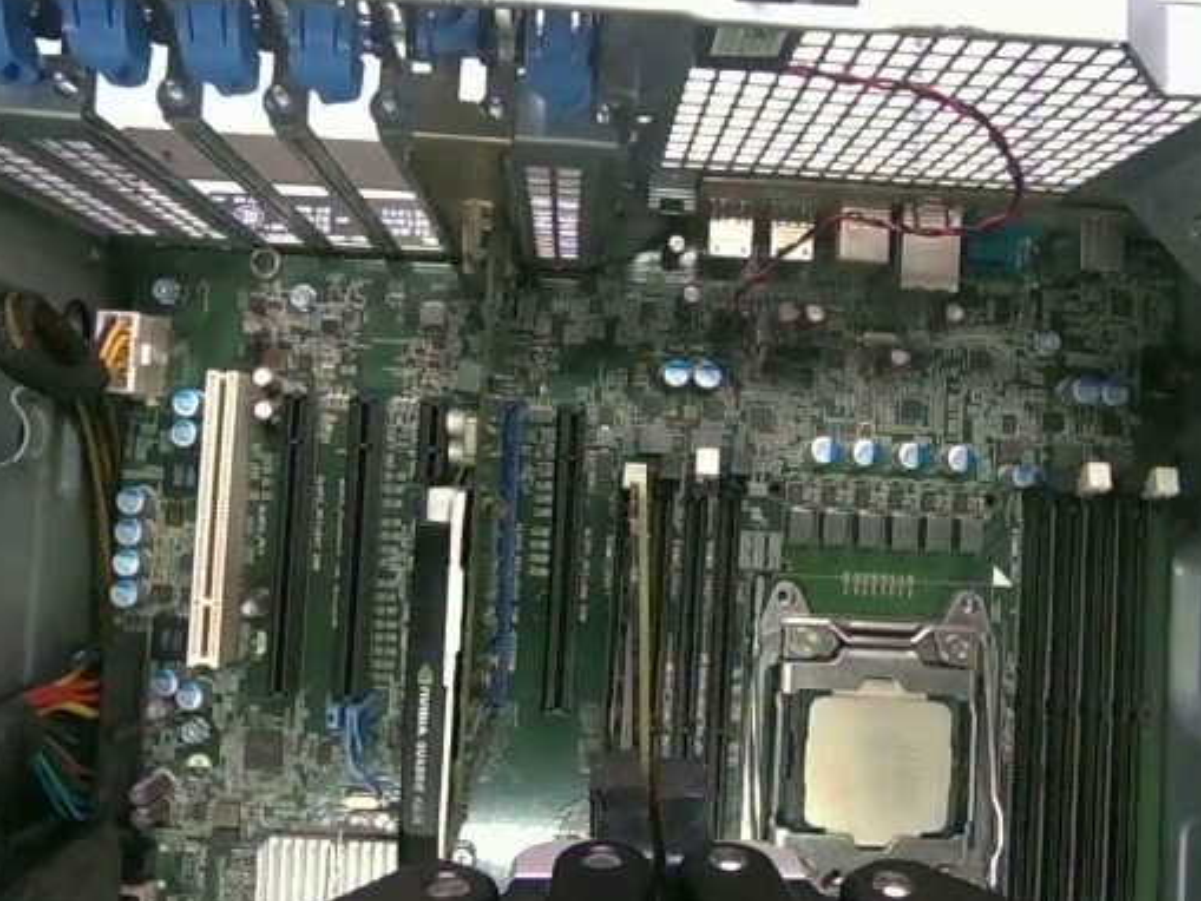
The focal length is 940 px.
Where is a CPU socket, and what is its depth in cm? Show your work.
Location: (871, 765)
Edge pixels: (754, 726), (1000, 737)
Size in the image = sqrt((1000 - 754)**2 + (737 - 726)**2) = 246 px
True size ~ 7.4 cm
Depth = focal length * true size / size in the image = 940 * 7.4 / 246 = 28.3 cm
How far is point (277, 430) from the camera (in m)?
0.28
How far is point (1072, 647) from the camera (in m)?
0.28
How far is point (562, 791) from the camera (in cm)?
28.0
